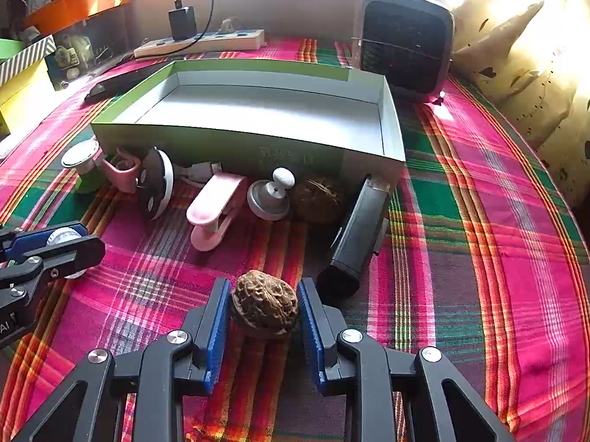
The walnut seen at (x=264, y=307) is roughly 3.0 centimeters across.
The range from the camera to the walnut seen at (x=264, y=307) is 9.8 centimeters.
